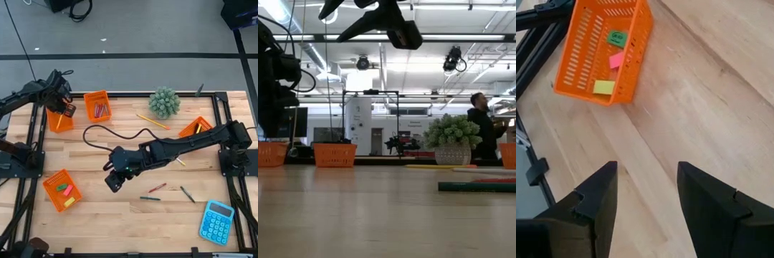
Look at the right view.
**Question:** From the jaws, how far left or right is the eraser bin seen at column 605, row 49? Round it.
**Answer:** Left: 5 centimeters

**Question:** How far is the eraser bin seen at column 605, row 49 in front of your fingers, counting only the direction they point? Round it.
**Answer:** ~29 centimeters

